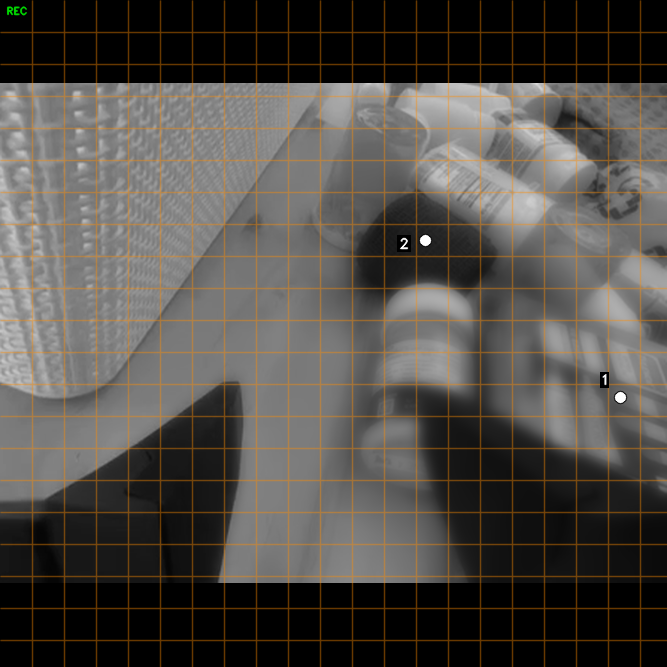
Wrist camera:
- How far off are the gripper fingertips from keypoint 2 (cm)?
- 14.5 cm
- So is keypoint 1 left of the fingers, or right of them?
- right
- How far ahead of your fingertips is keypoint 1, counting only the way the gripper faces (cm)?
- 6.2 cm
